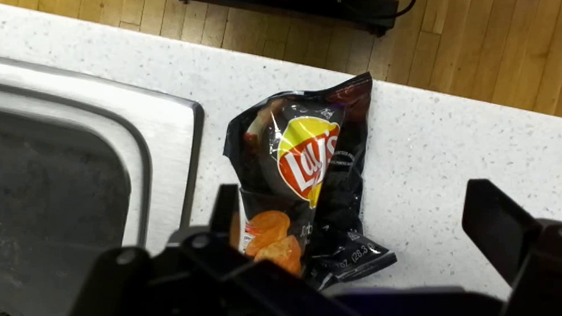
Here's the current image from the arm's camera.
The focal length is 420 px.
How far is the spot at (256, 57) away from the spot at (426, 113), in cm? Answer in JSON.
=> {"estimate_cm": 13.3}
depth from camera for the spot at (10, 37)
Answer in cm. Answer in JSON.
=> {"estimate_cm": 31.2}
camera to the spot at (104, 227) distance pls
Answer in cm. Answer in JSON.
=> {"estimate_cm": 45.5}
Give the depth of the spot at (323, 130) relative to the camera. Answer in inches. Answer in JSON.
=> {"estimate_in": 10.6}
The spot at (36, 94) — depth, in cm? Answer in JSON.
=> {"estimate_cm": 31.3}
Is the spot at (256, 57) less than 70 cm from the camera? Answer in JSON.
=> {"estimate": true}
